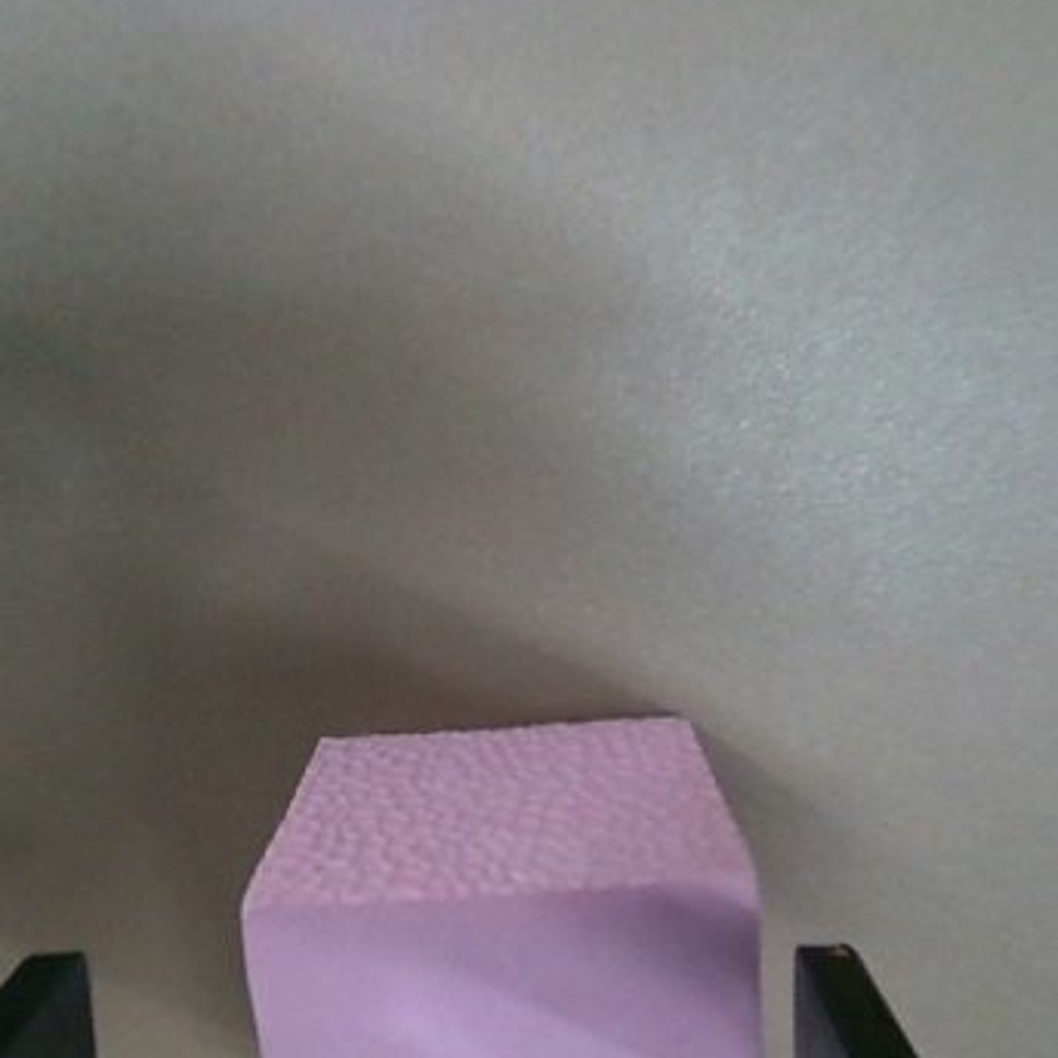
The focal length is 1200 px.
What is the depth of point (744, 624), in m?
0.19
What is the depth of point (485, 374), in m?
0.18
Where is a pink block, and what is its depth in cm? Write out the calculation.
Pixel: (501, 923)
Endpoints: (257, 1011), (756, 988)
Size in pixels = sqrt((756 - 257)**2 + (1011 - 988)**2) = 500 px
Real size ~ 5.6 cm
Depth = focal length * real size / size in pixels = 1200 * 5.6 / 500 = 13.4 cm
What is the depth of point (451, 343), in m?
0.18
